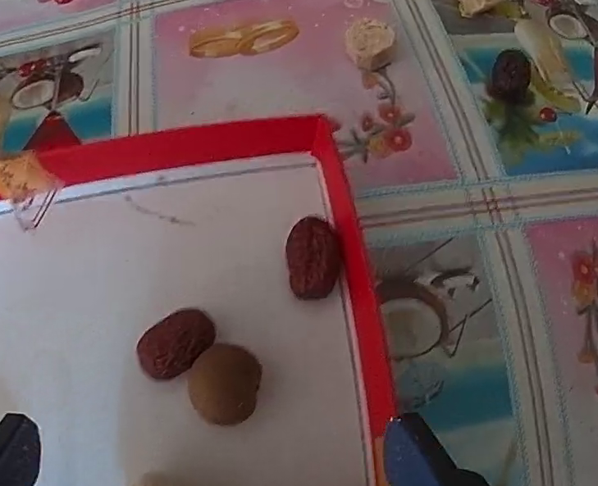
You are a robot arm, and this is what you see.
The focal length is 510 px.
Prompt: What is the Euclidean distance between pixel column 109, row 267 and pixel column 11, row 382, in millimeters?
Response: about 59mm

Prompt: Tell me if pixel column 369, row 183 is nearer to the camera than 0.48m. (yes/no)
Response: yes

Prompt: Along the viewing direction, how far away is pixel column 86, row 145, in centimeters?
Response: about 17.3cm

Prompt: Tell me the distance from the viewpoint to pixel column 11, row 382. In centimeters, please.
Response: about 16.2cm

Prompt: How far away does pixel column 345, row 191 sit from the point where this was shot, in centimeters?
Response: about 16.8cm

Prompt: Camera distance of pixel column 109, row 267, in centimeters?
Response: about 18.2cm

